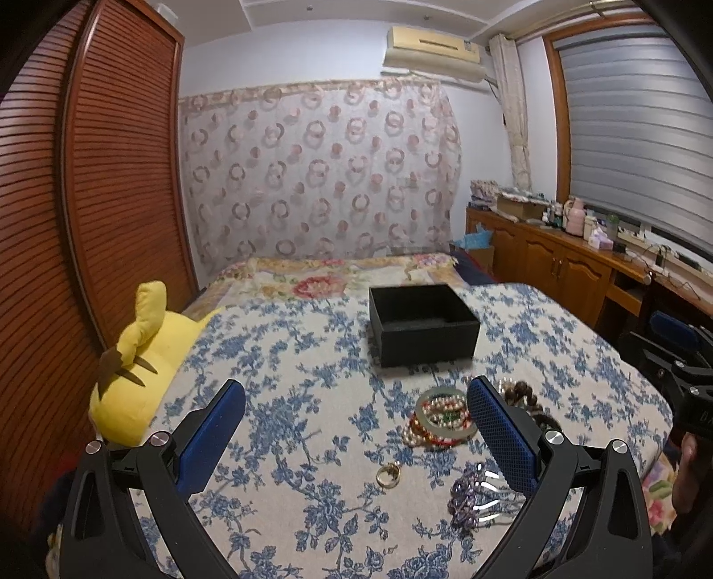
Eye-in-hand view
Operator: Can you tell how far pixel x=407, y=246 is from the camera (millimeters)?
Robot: About 2316 mm
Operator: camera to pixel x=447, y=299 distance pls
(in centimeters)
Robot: About 42.0 cm
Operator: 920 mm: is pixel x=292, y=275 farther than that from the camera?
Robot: Yep
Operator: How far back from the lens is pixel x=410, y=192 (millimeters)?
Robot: About 2118 mm
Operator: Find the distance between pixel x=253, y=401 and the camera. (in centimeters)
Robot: About 28.5 cm
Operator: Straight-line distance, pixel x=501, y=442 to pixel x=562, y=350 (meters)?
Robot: About 0.372 m
